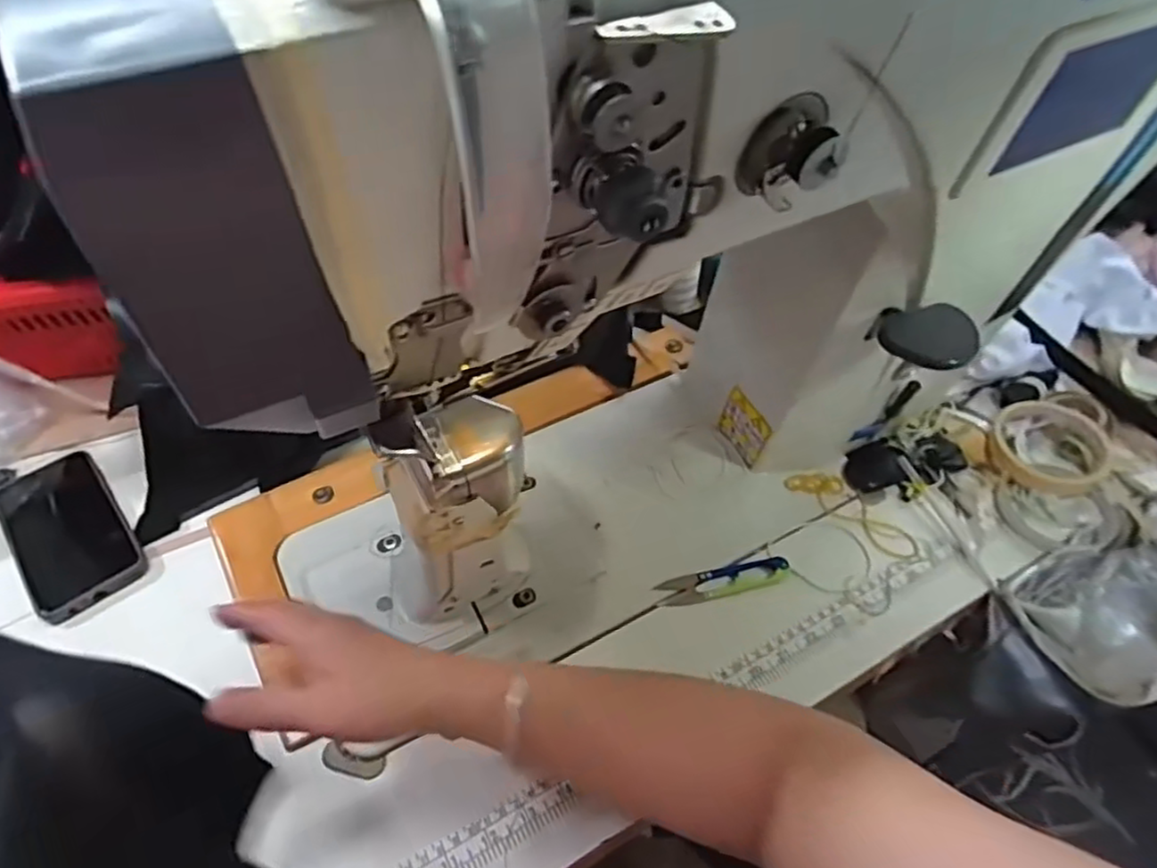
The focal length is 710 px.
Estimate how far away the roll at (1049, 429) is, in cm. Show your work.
Endpoints: (990, 449), (1112, 449)
Actual span ≈ 10.4 cm
Span in pixels = 1112 - 990 = 122 px
Depth = focal length * actual span / span in pixels = 710 * 10.4 / 122 = 60.5 cm
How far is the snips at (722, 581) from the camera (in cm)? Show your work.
Endpoints: (662, 600), (790, 569)
Actual span ≈ 10.0 cm
Span in pixels = sqrt((790 - 662)^2 + (600 - 569)^2) = 132 px
Depth = focal length * actual span / span in pixels = 710 * 10.0 / 132 = 53.8 cm
